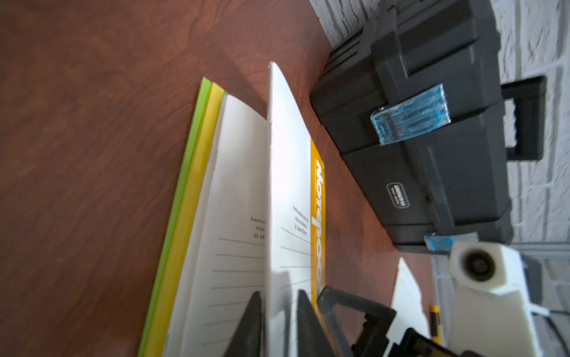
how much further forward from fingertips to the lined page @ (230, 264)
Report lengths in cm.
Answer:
2.8 centimetres.
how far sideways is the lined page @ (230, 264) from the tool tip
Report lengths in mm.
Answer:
Left 31 millimetres.
